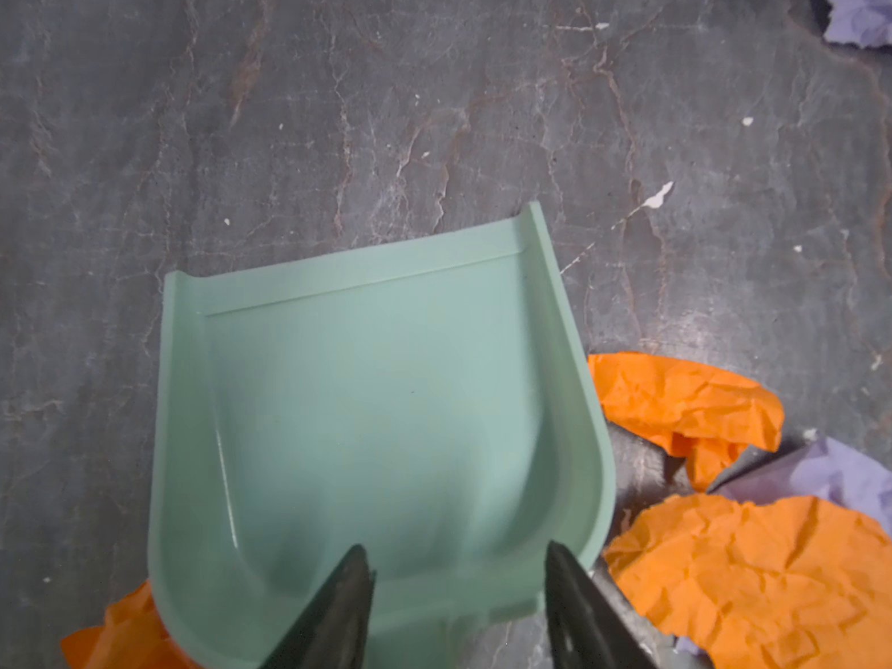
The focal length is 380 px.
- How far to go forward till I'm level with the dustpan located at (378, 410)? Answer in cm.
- Roughly 5.8 cm.
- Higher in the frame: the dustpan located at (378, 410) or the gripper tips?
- In the frame, the dustpan located at (378, 410) appears higher than the gripper tips.
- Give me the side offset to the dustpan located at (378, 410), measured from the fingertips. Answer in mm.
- About 29 mm to the left, I think.
